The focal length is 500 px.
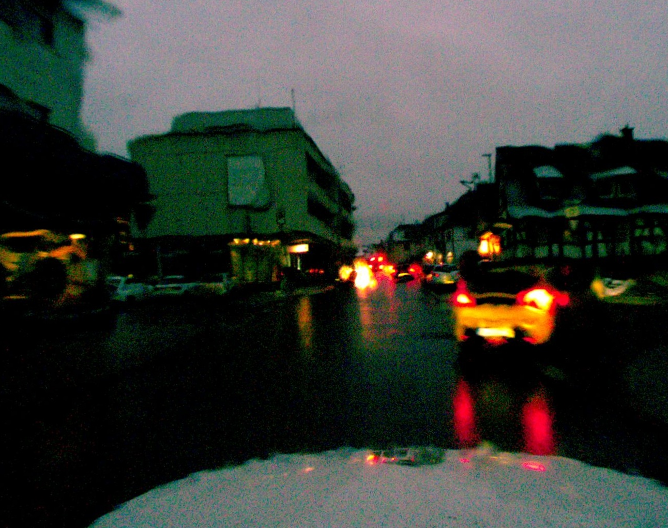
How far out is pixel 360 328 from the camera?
11.8m

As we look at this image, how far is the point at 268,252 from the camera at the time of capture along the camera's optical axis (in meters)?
37.2

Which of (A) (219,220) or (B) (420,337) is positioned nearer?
(B) (420,337)

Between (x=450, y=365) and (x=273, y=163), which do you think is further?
(x=273, y=163)

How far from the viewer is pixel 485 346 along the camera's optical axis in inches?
291

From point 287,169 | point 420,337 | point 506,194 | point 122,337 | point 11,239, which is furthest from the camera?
point 287,169

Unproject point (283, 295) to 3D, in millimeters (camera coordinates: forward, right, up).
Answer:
(27489, -2597, -1645)

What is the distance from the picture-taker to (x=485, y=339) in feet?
24.4

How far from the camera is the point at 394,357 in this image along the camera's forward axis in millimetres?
7882

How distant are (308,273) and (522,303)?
128 feet

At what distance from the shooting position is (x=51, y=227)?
41.8ft

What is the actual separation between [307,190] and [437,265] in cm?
1411

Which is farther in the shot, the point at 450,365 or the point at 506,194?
the point at 506,194

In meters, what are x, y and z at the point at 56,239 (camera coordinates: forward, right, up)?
(12.82, -6.46, 0.57)

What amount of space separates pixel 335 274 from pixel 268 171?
12610mm

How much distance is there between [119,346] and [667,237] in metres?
27.3

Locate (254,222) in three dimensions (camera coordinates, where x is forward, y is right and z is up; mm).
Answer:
(37347, -5588, 2922)

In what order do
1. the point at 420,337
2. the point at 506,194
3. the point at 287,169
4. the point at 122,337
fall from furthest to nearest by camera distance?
the point at 287,169
the point at 506,194
the point at 122,337
the point at 420,337

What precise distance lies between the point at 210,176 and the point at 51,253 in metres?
26.0

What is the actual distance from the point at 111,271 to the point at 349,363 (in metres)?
9.43

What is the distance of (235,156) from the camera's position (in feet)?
123

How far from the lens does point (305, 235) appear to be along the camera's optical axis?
121 feet

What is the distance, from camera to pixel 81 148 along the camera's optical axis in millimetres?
13213
